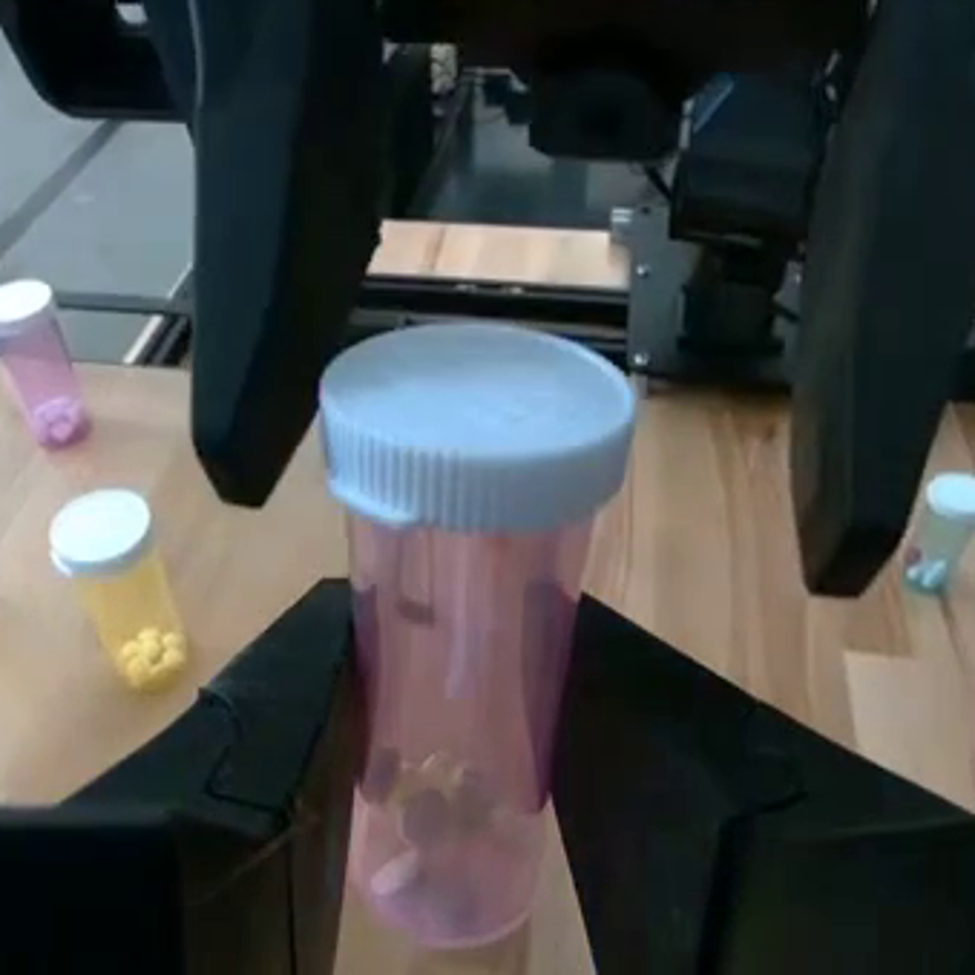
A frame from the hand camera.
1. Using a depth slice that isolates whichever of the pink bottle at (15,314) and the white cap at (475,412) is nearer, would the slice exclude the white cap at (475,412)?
no
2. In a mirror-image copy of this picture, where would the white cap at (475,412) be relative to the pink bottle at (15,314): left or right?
left
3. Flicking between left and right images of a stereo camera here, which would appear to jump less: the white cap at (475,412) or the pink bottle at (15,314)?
the pink bottle
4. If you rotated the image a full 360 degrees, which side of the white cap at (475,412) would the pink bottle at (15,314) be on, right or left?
left
